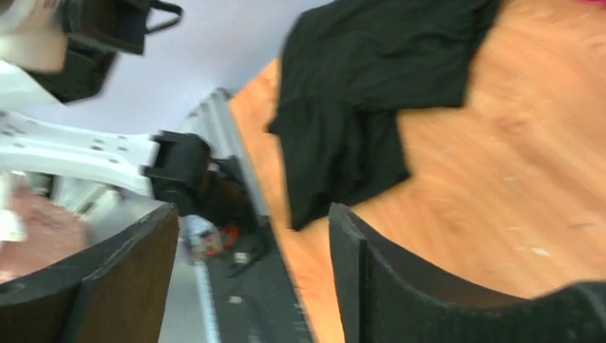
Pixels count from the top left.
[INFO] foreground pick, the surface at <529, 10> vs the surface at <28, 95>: surface at <28, 95>
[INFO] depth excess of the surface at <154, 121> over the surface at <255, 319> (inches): 13.0
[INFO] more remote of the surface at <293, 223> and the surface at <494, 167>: surface at <293, 223>
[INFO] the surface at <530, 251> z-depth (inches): 13.4
